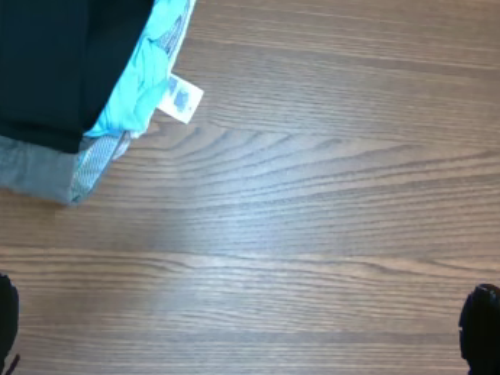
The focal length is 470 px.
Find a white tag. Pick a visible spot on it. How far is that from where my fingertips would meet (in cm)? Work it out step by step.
Where the fingertips would meet: at (237, 300), depth ≈ 9.5 cm
White tag: at (180, 102), depth ≈ 46.2 cm
Ahead = object depth − fingertip depth = 46.2 − 9.5 = 36.7 cm
Right of the fingertips ≈ -6.0 cm
Down from the fingertips ≈ -6.5 cm
Distance = √(ahead² + right² + down²) = √(36.7² + (-6.0)² + (-6.5)²) = 37.8 cm
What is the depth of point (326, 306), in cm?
45.8
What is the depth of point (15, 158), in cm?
35.4
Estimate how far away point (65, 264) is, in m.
0.421
